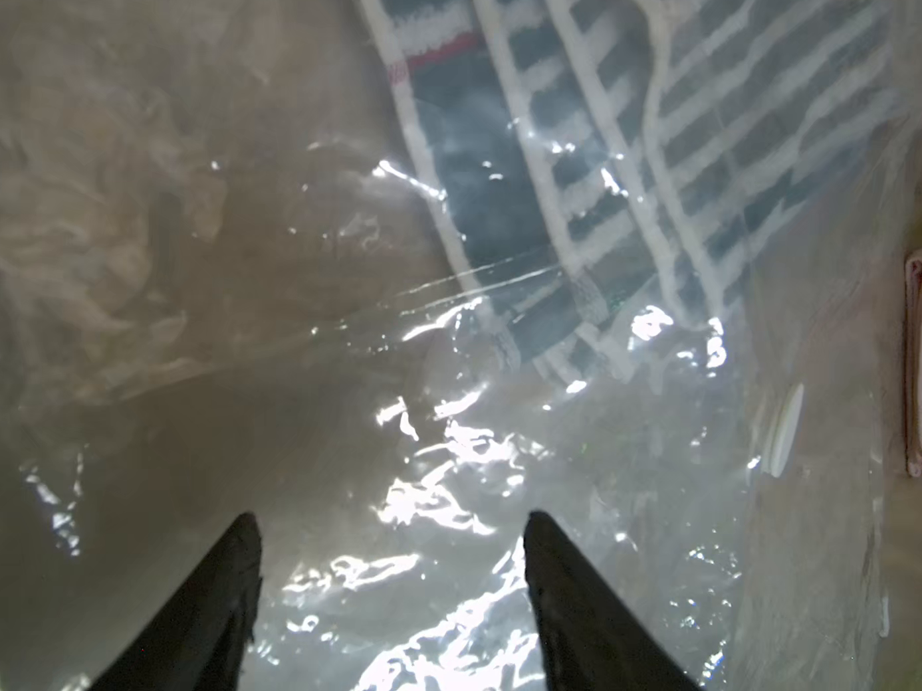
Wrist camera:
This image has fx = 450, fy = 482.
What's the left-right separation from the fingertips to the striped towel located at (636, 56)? right by 66 mm
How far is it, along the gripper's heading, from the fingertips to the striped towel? 76 mm
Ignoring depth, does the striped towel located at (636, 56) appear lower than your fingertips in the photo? no
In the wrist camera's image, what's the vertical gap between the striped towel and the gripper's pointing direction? up by 85 mm
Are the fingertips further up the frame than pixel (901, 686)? yes
